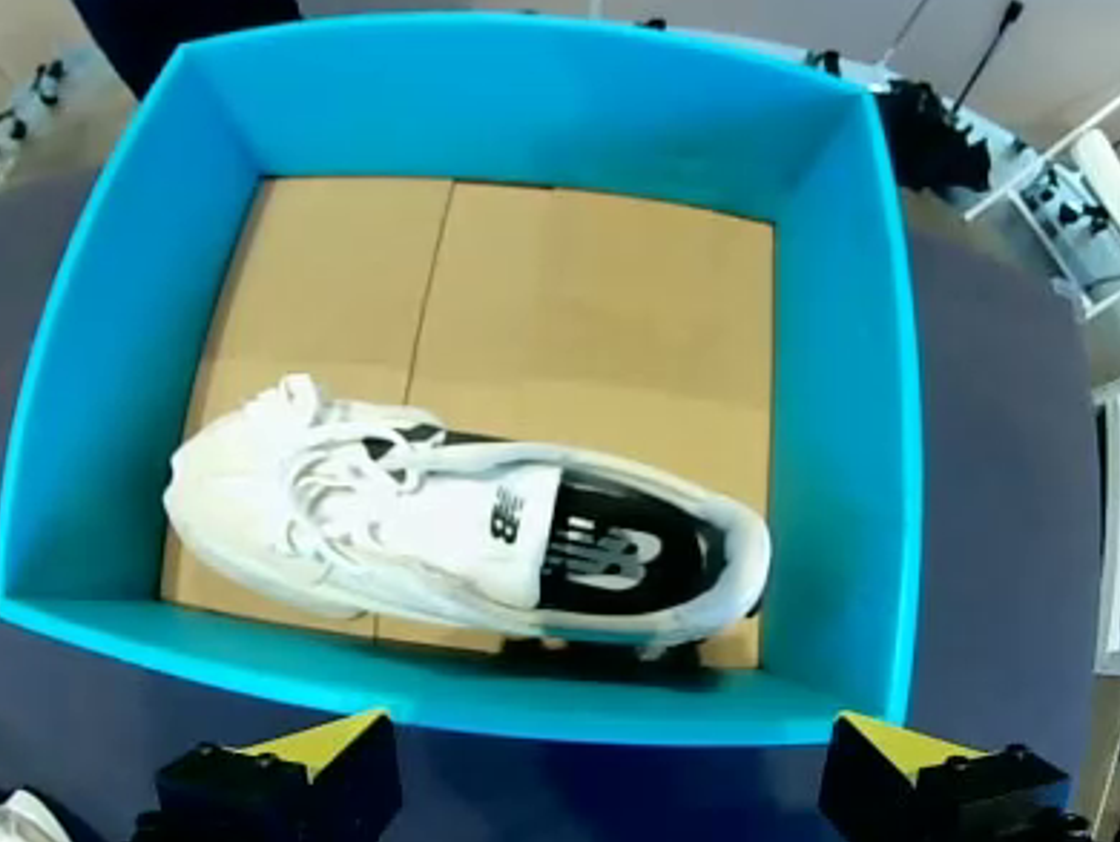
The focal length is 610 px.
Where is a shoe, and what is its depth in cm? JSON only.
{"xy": [340, 507], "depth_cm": 22.5}
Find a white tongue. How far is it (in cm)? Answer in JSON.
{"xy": [469, 527], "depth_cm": 21.7}
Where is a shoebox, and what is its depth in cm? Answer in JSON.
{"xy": [627, 125], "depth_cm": 28.7}
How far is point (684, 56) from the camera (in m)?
0.23
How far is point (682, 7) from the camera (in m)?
1.15
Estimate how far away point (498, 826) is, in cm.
29.7
